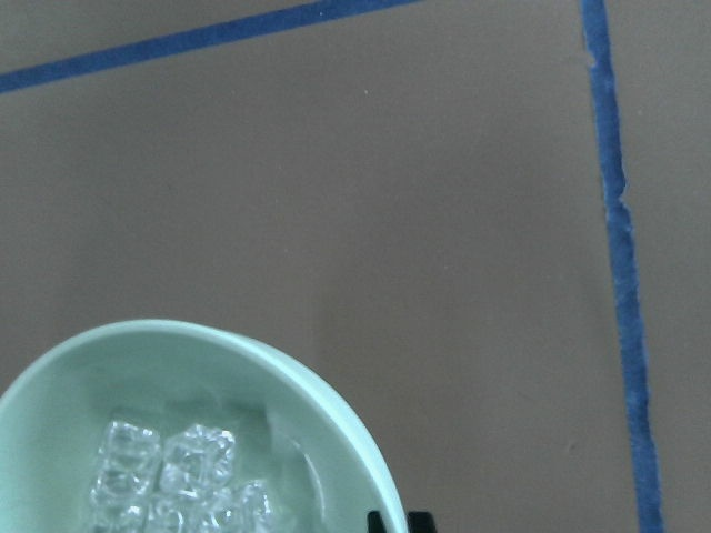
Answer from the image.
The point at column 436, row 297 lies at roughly 0.23 meters from the camera.
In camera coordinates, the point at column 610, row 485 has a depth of 0.21 meters.
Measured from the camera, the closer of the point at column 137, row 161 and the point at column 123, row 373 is the point at column 123, row 373.
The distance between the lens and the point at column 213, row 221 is 0.25 meters.
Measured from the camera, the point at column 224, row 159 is 0.25 meters away.
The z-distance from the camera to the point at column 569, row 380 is 0.22 meters.
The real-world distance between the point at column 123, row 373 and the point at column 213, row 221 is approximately 0.09 meters.
